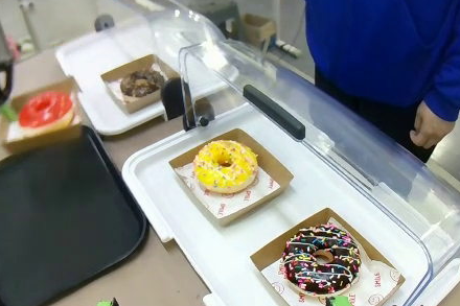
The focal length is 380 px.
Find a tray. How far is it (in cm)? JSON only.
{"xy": [56, 213], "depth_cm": 54.5}
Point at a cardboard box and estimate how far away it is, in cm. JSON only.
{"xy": [275, 169], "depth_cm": 55.5}
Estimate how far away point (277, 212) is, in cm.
52.5
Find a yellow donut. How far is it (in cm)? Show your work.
Location: (227, 164)
Opposite edges: (194, 166), (257, 166)
Size in pixels = 257 - 194 = 63 px
Real size ≈ 9.1 cm
Depth = focal length · real size / size in pixels = 380 · 9.1 / 63 = 54.9 cm
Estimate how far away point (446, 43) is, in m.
0.535
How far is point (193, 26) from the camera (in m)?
0.558
